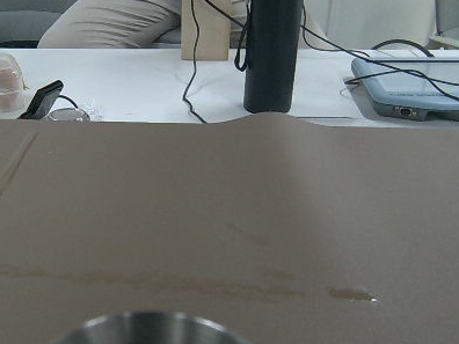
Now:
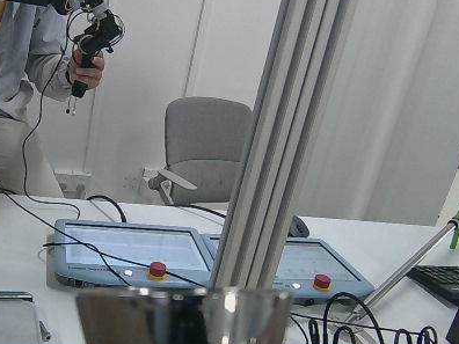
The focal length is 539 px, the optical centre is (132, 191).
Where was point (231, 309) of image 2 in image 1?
out of view
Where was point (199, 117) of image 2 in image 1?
out of view
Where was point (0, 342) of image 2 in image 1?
hidden
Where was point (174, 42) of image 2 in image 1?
out of view
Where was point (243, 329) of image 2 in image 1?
out of view
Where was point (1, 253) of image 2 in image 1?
[299, 92]
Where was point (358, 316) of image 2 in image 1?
out of view
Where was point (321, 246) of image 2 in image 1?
out of view
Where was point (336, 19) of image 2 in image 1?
out of view
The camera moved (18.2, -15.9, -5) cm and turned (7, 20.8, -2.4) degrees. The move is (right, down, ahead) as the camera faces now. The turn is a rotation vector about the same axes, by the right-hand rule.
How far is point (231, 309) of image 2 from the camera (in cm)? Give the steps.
Same point in image 1: out of view, so can't triangulate
Depth ≈ 13.1 cm
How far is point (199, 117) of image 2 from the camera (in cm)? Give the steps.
Same point in image 1: out of view, so can't triangulate
Depth ≈ 211.8 cm
